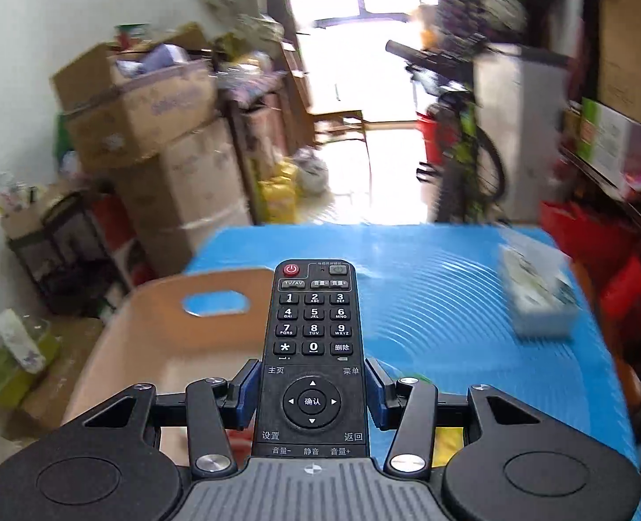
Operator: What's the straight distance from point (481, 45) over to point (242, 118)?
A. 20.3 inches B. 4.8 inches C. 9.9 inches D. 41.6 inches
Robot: D.
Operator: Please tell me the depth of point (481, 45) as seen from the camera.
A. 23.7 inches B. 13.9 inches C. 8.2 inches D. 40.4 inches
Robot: D.
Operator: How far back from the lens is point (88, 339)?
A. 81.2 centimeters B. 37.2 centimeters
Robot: A.
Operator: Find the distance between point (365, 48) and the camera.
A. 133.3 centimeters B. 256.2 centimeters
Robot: B.
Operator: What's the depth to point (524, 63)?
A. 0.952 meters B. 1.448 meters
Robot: A.
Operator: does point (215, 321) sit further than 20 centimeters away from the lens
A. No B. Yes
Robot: B.
